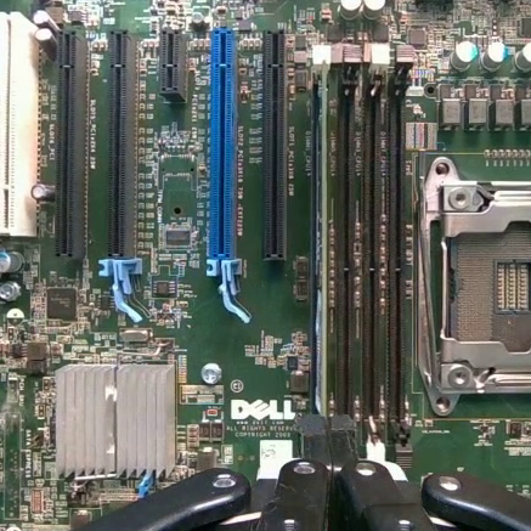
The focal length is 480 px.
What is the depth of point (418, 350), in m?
0.191
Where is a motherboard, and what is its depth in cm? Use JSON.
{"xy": [256, 190], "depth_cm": 19.5}
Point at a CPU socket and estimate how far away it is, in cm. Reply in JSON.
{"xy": [513, 269], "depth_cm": 19.1}
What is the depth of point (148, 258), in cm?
19.5
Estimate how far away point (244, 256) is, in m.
0.194
